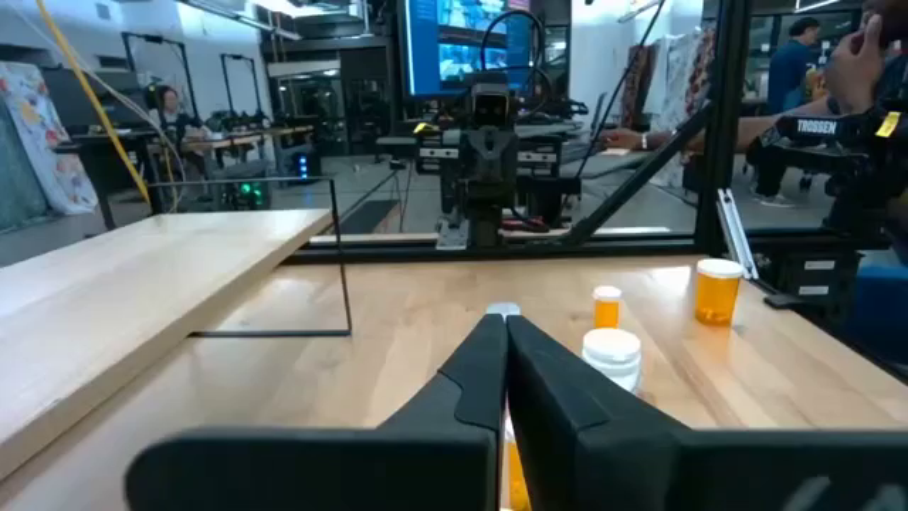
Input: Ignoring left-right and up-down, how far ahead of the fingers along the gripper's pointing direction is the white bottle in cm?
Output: In the gripper's forward direction, the gap from the tips to the white bottle measures 17.1 centimetres.
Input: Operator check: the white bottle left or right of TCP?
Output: Relative to the gripper, the white bottle is on the right.
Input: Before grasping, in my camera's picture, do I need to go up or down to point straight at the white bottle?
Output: To point right at the white bottle, the image-frame shift for the gripper is down.
